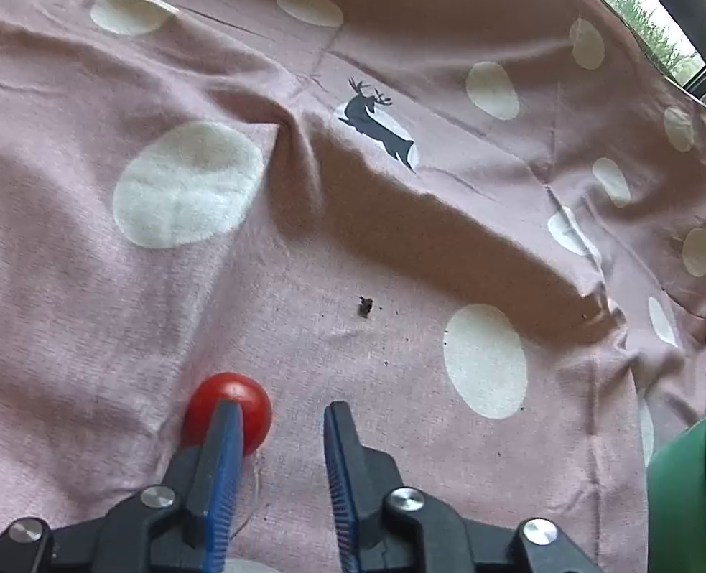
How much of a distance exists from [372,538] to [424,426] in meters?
0.129

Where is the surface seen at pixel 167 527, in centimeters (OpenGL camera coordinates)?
(-3.3, -4.5, -6.8)

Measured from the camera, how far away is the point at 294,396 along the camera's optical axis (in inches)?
6.75

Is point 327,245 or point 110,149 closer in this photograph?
point 110,149

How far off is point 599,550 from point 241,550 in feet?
0.654

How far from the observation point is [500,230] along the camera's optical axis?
25.4cm

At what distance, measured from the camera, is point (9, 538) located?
51 millimetres

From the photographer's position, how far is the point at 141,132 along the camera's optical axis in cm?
18.2

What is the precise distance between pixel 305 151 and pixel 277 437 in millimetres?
131

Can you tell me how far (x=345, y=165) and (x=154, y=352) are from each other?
5.35 inches

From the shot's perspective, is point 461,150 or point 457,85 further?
point 457,85

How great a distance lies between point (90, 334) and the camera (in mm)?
127

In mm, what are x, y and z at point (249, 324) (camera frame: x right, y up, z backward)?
(-42, -16, -176)

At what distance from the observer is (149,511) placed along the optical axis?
0.220 feet

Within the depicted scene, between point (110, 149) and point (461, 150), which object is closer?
point (110, 149)

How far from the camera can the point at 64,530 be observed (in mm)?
62

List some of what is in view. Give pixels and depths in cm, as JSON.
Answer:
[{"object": "pink cloth", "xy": [0, 266], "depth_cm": 13.1}]

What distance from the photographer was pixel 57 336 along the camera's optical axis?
4.85 inches
